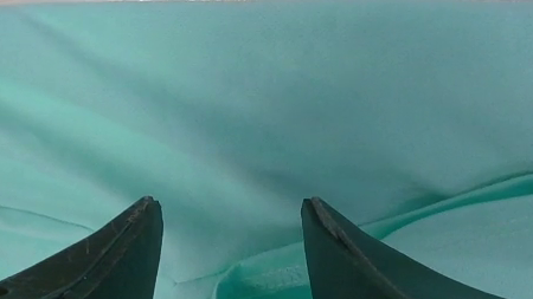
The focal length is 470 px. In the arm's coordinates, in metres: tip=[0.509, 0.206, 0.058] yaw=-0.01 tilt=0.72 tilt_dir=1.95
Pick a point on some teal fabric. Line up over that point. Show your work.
Teal fabric: pixel (442, 121)
Going straight down, the gripper lands at: (263, 174)
Gap right in the picture ≈ 0.064 m
Gap up in the picture ≈ 0.026 m
Picture right, in the arm's axes = (cos(yaw), sin(yaw)) = (cos(-0.01), sin(-0.01)) = (1.000, -0.010)
Picture up, in the arm's axes = (-sin(yaw), cos(yaw)) = (0.010, 1.000)
Move = gap right * picture right + gap up * picture up = 0.064 * (1.000, -0.010) + 0.026 * (0.010, 1.000) = (0.064, 0.025) m
New position = tip + move = (0.509, 0.206) + (0.064, 0.025) = (0.573, 0.231) m
Length of the move = sqrt(0.064^2 + 0.025^2) = 0.069 m
Lined up before the move (within 0.02 m)? 0.069 >= 0.02, so no
